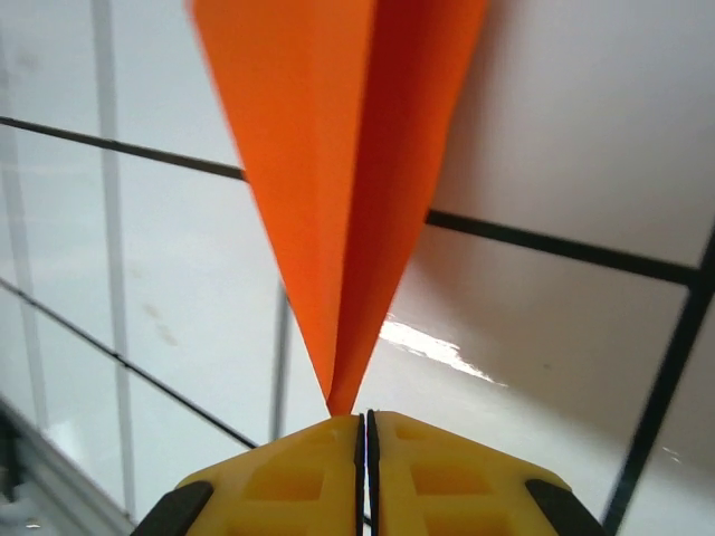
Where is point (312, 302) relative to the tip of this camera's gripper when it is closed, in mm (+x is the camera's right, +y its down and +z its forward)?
(-12, -28, 4)

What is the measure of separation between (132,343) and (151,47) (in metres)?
0.125

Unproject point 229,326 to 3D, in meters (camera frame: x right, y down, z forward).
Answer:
(-0.046, 0.019, 0.159)

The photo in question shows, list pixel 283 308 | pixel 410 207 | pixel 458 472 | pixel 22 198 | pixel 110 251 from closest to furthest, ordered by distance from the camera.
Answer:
pixel 458 472 < pixel 410 207 < pixel 283 308 < pixel 110 251 < pixel 22 198

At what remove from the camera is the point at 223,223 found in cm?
15.0

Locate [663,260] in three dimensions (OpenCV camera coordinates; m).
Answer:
(0.059, -0.002, 0.084)

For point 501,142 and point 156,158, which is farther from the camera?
point 156,158

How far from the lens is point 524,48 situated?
0.293 ft

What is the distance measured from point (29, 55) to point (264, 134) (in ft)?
0.563

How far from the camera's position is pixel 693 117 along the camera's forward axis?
0.077 meters

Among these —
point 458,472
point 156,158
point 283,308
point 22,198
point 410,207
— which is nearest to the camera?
point 458,472

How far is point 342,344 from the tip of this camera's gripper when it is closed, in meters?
0.020

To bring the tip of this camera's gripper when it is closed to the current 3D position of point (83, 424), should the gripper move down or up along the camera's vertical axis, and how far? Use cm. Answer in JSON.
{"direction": "down", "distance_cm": 5.3}

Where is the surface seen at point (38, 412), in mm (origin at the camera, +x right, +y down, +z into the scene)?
(-210, 92, 288)

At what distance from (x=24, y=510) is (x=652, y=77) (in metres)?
0.463

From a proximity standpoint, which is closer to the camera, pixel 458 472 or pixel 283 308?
pixel 458 472

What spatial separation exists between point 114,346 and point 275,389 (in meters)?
0.106

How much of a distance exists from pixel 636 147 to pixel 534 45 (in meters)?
0.029

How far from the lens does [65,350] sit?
0.244 meters

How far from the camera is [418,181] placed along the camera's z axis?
9.2cm

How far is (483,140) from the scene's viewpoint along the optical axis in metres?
0.098

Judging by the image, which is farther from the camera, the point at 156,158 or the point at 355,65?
the point at 156,158

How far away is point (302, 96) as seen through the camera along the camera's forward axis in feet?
0.314

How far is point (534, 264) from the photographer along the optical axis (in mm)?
97

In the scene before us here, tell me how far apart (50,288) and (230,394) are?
142mm

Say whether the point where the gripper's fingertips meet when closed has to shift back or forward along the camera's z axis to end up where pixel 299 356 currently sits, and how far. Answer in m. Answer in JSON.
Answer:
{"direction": "forward", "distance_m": 0.050}

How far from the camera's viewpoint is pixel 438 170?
0.314 ft
